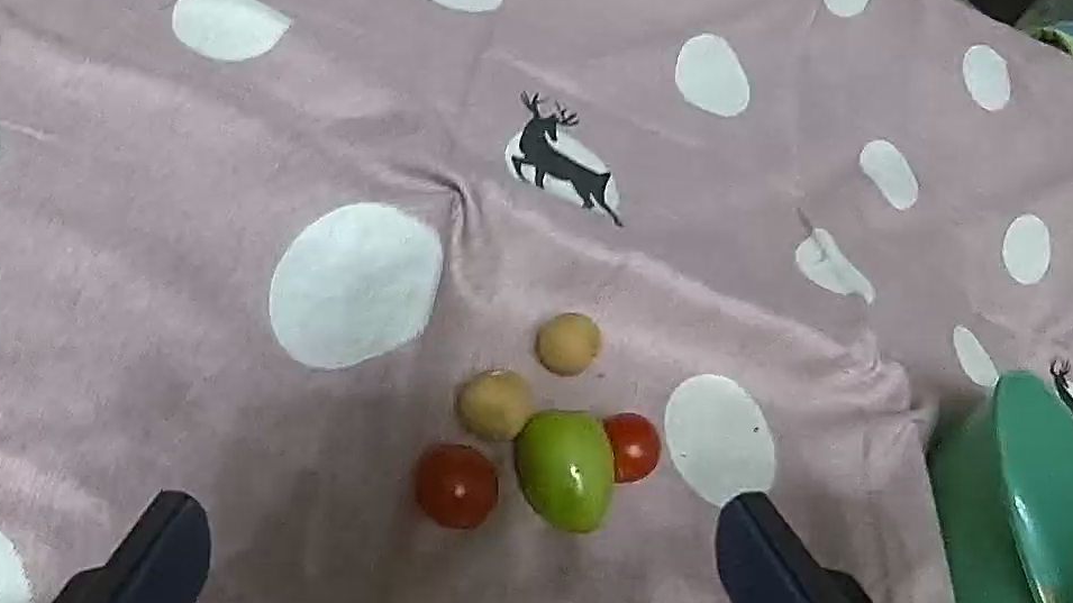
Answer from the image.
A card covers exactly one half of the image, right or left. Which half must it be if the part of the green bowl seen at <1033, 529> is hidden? Right.
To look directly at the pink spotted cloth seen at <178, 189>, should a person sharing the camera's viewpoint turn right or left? Left.
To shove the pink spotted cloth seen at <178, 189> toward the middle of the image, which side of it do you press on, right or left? Left.
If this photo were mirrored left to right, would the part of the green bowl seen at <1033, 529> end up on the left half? Yes.
